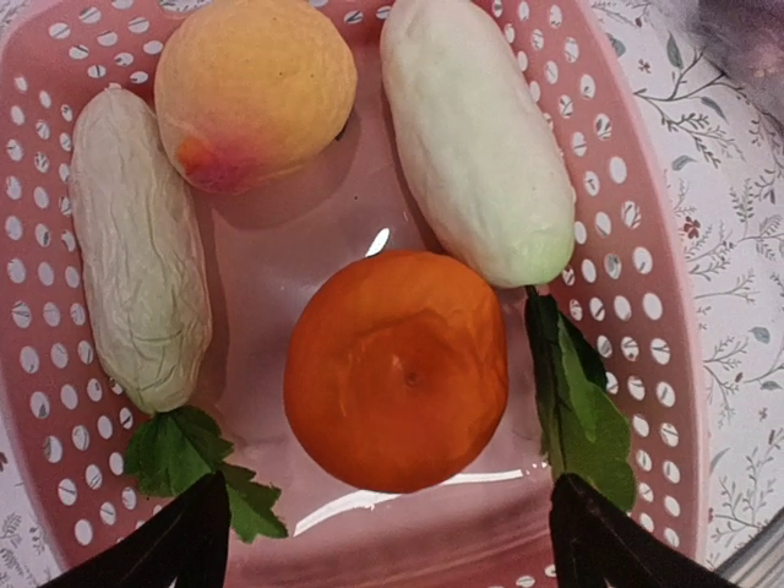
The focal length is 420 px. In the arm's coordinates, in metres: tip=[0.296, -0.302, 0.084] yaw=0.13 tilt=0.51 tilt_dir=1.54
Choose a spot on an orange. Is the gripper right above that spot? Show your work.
Orange: at (396, 386)
Where the gripper would land: (383, 468)
Gap right in the image ≈ 0.003 m
Gap up in the image ≈ 0.025 m
Image right, in the arm's axes = (cos(yaw), sin(yaw)) = (cos(0.13), sin(0.13)) = (0.992, 0.130)
Image up, in the arm's axes = (-sin(yaw), cos(yaw)) = (-0.130, 0.992)
Move = gap right × image right + gap up × image up = 0.003 × (0.992, 0.130) + 0.025 × (-0.130, 0.992) = (0.000, 0.025) m
Target = tip + move = (0.296, -0.302) + (0.000, 0.025) = (0.296, -0.277) m
Length of the move = √(0.000² + 0.025²) = 0.025 m
Lined up (within 0.02 m)? 0.025 ≥ 0.02, so no
